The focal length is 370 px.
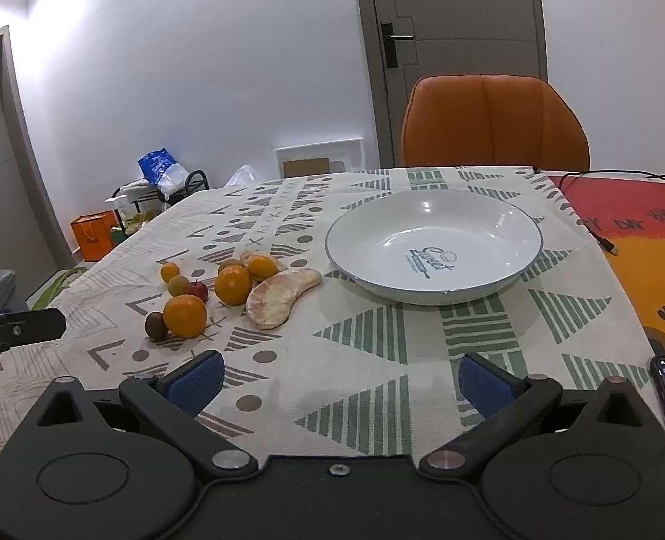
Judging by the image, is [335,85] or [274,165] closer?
[335,85]

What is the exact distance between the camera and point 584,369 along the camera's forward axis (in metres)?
0.209

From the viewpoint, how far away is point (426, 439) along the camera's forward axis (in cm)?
19.7

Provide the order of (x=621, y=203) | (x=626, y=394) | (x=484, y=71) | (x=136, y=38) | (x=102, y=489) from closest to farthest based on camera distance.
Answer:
(x=102, y=489)
(x=626, y=394)
(x=621, y=203)
(x=484, y=71)
(x=136, y=38)

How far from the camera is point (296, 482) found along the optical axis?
2.05 inches

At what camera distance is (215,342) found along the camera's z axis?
12.03 inches

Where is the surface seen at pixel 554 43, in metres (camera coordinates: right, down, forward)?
(1.009, -1.034, 1.208)

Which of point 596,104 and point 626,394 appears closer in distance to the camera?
point 626,394

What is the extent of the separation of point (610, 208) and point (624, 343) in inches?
12.05

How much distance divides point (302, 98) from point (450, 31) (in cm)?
81.6

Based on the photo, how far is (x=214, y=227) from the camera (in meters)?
0.528

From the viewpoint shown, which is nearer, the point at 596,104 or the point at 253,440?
the point at 253,440

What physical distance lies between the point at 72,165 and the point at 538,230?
2890 millimetres

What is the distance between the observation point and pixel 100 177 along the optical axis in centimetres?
214.6

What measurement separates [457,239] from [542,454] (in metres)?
0.348

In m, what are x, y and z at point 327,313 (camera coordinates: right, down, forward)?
(-0.004, 0.037, 0.316)

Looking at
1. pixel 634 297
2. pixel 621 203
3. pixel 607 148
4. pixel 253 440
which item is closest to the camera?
pixel 253 440

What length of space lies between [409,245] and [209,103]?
1.830 meters

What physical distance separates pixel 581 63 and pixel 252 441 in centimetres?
161.5

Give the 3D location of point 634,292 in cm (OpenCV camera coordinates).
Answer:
(29.0, 2.2, 26.4)

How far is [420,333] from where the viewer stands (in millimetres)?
278

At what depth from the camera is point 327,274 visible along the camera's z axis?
1.212 feet

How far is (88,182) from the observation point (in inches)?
85.87
